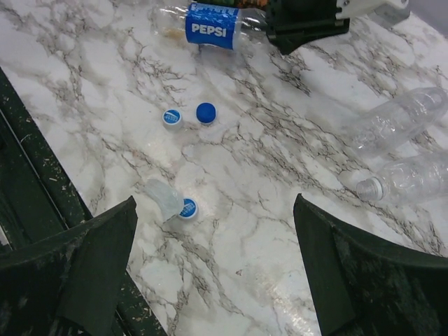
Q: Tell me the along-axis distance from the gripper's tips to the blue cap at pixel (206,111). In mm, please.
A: Approximately 255 mm.
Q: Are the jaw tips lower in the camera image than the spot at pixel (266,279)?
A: No.
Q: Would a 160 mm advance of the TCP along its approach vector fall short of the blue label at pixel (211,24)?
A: Yes.
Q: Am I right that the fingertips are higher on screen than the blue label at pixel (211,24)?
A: No.
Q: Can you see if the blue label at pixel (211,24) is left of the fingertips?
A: Yes.
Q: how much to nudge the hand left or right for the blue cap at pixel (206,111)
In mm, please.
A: Left: 22 mm.
